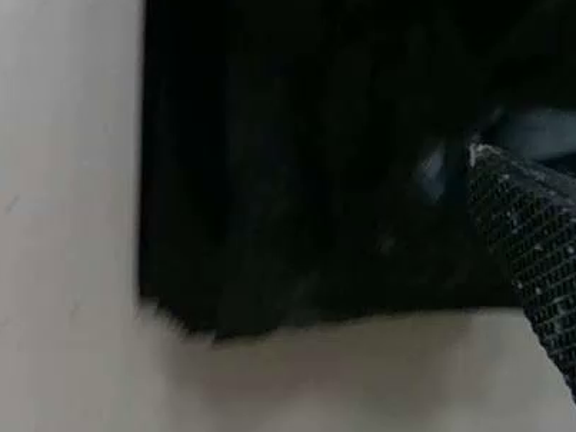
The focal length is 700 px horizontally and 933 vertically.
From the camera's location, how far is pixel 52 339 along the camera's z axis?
490 millimetres

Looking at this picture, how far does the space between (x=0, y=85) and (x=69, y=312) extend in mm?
133

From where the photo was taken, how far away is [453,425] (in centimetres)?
59.4

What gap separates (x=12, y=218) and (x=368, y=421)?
0.960 feet

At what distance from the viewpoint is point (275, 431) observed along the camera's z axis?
548mm

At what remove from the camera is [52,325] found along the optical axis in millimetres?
489

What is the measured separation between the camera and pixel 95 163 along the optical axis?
479 millimetres

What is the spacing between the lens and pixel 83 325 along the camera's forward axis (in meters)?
0.497

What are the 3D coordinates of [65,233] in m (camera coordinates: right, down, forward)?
(-0.158, 0.011, 0.482)

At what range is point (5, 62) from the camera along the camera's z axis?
17.57 inches

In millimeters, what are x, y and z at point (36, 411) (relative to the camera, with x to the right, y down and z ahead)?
(-182, 108, 494)

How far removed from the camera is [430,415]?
0.586 metres

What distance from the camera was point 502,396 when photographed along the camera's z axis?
0.603m

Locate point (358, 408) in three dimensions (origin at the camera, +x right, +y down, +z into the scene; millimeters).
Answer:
(49, 108, 566)
